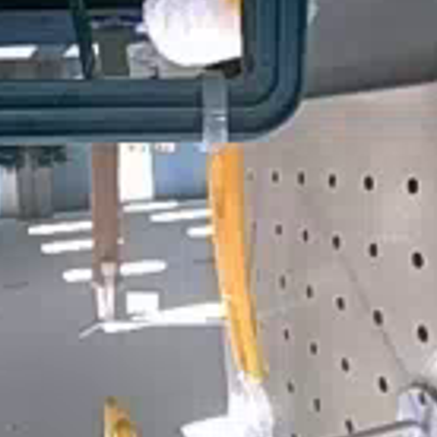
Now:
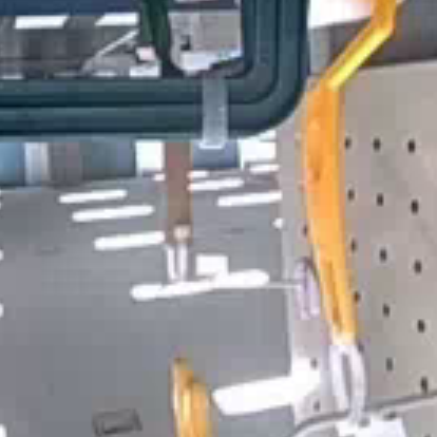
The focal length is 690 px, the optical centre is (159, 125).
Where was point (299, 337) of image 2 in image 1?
[235, 375]
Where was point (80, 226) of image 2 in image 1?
[49, 258]
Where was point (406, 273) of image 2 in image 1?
[331, 311]
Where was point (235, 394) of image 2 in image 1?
[195, 429]
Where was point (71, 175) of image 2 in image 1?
[40, 207]
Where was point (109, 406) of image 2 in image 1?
out of view
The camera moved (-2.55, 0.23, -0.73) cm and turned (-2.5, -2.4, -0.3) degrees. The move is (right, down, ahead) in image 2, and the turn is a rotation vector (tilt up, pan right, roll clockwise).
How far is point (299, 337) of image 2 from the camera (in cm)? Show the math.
Match in image 1: (235, 375)
Lens distortion: small
With the camera's turn undone = (235, 375) rotated by (2.5, 2.4, 0.3) degrees = (262, 343)
Parallax in x = 262 - 299 = -37 px
Pixels from centre = 262 - 159 = 103 px
Depth = (focal length * move right - pixels from centre * move ahead) / parallax = (690 * (-2.55) - 103 * (-0.73)) / (-37) = (-1759.5 - (-75.19)) / (-37) = -1684.31 / (-37) = 45.5 cm
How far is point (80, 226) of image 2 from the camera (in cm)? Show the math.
Match in image 1: (49, 258)
Lens distortion: small
With the camera's turn undone = (49, 258) rotated by (2.5, 2.4, 0.3) degrees = (79, 226)
Parallax in x = 79 - 80 = -1 px, too small to triangulate
Depth ≈ 495.3 cm
